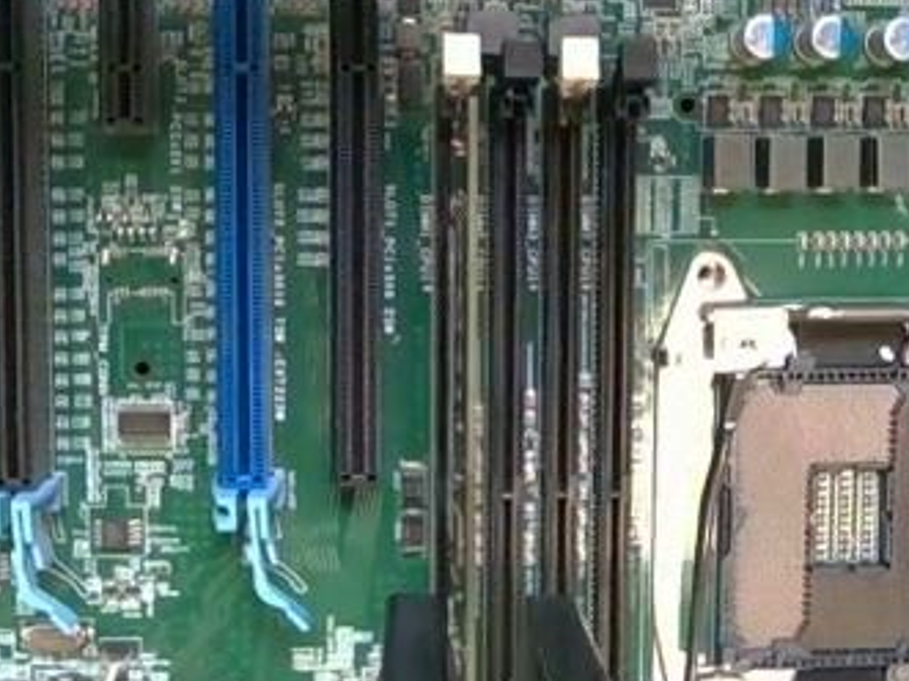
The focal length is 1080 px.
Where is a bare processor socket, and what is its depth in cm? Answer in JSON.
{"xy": [852, 498], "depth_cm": 21.2}
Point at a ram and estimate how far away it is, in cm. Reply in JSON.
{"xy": [473, 374], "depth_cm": 20.6}
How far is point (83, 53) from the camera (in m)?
0.201
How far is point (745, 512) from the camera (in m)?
0.210
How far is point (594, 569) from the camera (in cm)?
21.0
